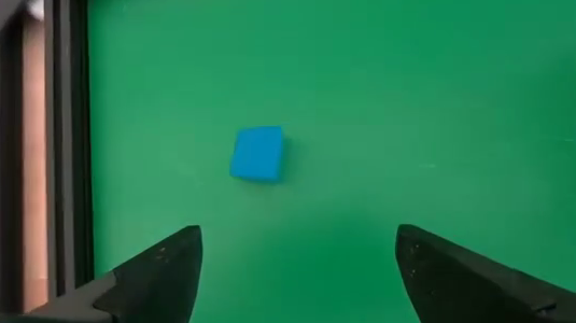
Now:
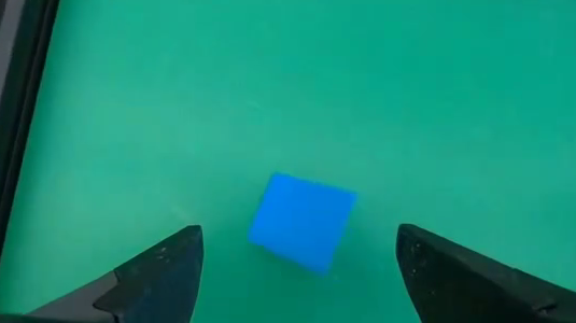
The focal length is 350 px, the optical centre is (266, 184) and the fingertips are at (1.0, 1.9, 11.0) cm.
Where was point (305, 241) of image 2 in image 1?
[261, 163]
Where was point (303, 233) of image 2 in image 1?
[259, 158]
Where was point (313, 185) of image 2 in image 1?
[262, 128]
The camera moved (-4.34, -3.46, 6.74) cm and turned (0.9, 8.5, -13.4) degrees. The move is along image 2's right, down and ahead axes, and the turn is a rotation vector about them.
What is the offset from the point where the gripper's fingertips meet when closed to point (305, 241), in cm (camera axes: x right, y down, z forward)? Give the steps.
Match in image 1: (261, 163)
Lens distortion: small
Corrected for the turn = (261, 163) rotated by (-0.9, -8.5, 13.4) degrees = (214, 162)
Parallax in x = 214 - 305 = -91 px
Pixels from centre = 214 - 266 = -52 px
Depth = (focal length × move right - pixels from centre × move ahead) / parallax = (350 × (-4.34) - (-52) × 6.74) / (-91) = (-1519 - (-350.48)) / (-91) = -1168.52 / (-91) = 12.8 cm
Right of the camera = (x - centre x) × depth / focal length = (305 - 266) × 12.8 / 350 = 1.4 cm
Down from the camera = (y - centre y) × depth / focal length = (241 - 184) × 12.8 / 350 = 2.1 cm
Offset = (right, down, depth) - fingertips = (1.4, 2.1, 12.8) - (1.0, 1.9, 11.0) = (0.4, 0.2, 1.8) cm
Between the fingers? no
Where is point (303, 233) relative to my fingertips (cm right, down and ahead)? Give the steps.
Match in image 1: (259, 158)
Lens distortion: small
Corrected for the turn = (259, 158) rotated by (-0.9, -8.5, 13.4) degrees = (213, 156)
Parallax in x = 213 - 303 = -90 px
Pixels from centre = 213 - 266 = -53 px
Depth = (focal length × move right - pixels from centre × move ahead) / parallax = (350 × (-4.34) - (-53) × 6.74) / (-90) = (-1519 - (-357.22)) / (-90) = -1161.78 / (-90) = 12.9 cm
Right of the camera = (x - centre x) × depth / focal length = (303 - 266) × 12.9 / 350 = 1.4 cm
Down from the camera = (y - centre y) × depth / focal length = (233 - 184) × 12.9 / 350 = 1.8 cm
Offset = (right, down, depth) - fingertips = (1.4, 1.8, 12.9) - (1.0, 1.9, 11.0) = (0.4, -0.1, 1.9) cm
Between the fingers? no
